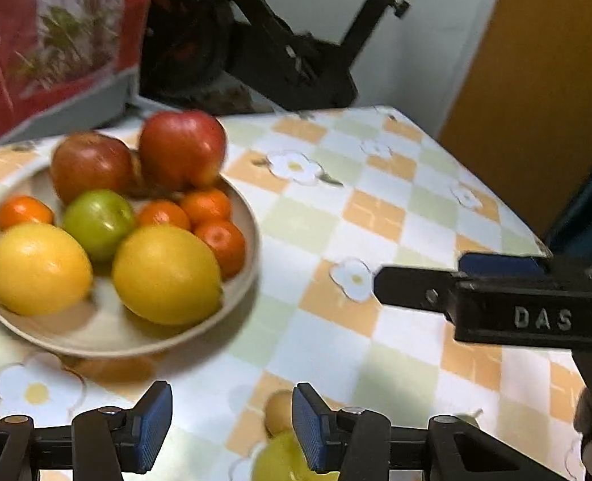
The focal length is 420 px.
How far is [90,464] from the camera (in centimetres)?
6.8

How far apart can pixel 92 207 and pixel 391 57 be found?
128.3 centimetres

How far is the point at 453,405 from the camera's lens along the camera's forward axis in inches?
10.13

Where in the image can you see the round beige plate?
(116, 345)

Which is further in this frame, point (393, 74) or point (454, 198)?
point (393, 74)

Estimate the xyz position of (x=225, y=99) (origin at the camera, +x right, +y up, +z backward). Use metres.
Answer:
(-0.231, 0.493, -1.406)

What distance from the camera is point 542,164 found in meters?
0.75

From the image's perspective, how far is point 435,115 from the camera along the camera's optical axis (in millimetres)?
1348

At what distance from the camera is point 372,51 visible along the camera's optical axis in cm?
130.1

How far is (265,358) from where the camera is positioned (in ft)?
0.82

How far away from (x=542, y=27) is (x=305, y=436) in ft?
2.63

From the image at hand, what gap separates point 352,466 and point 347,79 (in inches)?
46.30

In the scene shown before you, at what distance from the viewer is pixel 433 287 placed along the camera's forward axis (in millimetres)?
177

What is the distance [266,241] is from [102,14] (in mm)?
949

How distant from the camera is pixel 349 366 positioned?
10.28 inches

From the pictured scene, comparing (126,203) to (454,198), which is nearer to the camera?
(126,203)

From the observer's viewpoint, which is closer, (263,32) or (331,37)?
(263,32)

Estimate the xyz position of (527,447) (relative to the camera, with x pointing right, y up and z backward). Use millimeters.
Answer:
(172, -138, -244)
